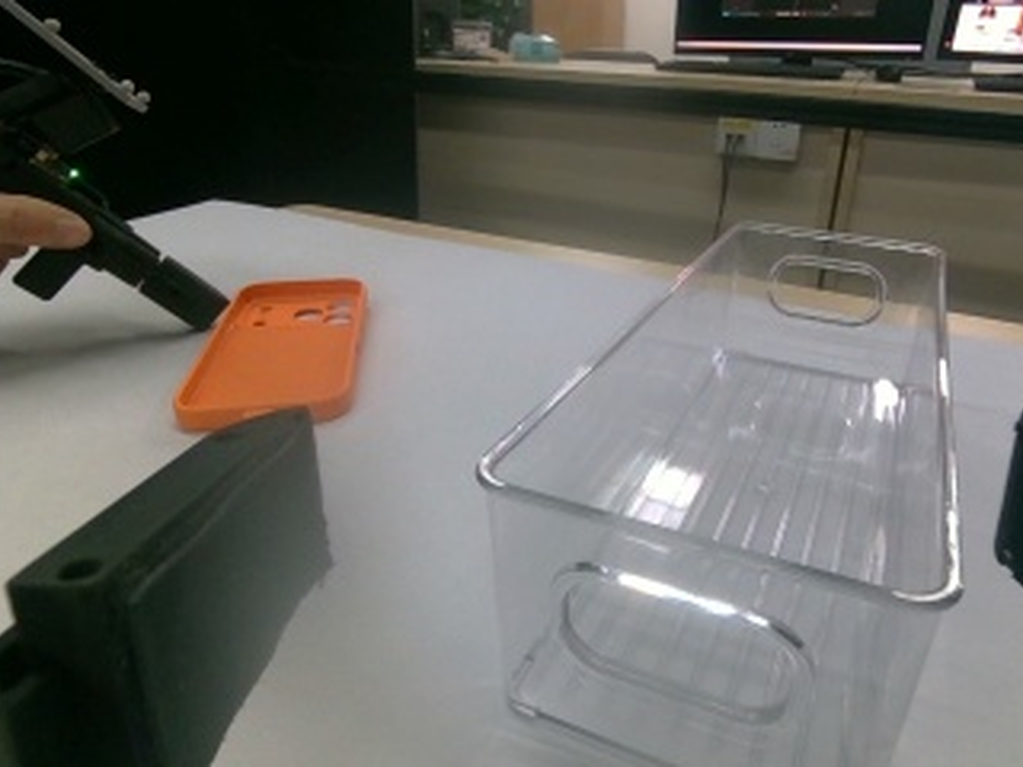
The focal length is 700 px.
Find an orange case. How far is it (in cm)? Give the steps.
Position in the image: (276, 362)
Edges: (200, 358), (356, 350)
Apparent size = √((356 − 200)² + (358 − 350)²) = 156 px
Real size ≈ 7.6 cm
Distance = focal length × real size ÷ apparent size = 700 × 7.6 ÷ 156 = 34.1 cm
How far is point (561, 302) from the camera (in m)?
0.45
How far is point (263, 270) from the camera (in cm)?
49.5
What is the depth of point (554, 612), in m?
0.16
